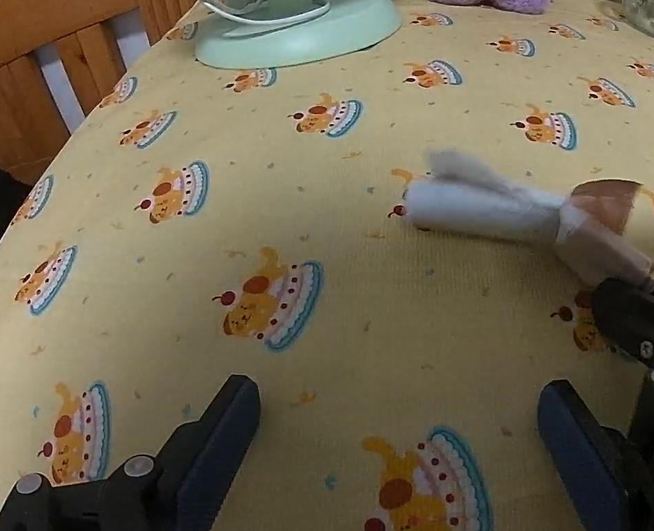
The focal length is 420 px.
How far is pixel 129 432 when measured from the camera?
122 millimetres

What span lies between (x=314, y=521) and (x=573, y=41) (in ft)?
1.215

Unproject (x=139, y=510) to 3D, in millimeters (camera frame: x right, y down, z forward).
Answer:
(-37, 45, 64)

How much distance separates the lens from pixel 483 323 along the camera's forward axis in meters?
0.130

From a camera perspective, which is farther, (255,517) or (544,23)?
(544,23)

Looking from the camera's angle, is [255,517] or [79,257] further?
[79,257]

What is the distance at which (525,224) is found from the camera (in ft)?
0.444

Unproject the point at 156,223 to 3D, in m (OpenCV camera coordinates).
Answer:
(-0.078, -0.019, 0.181)

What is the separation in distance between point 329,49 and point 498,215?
0.196 m

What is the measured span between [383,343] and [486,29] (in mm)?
289

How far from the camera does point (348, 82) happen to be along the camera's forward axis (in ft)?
0.791

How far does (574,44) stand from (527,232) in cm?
24.6

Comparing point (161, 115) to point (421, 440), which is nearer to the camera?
point (421, 440)

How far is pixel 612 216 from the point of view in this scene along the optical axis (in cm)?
11.2

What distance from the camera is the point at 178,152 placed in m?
0.215

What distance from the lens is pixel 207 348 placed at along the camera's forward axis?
13.8 centimetres

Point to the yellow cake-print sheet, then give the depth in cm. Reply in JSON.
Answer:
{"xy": [323, 174], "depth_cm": 18.7}

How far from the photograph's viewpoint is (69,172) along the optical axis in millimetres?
225
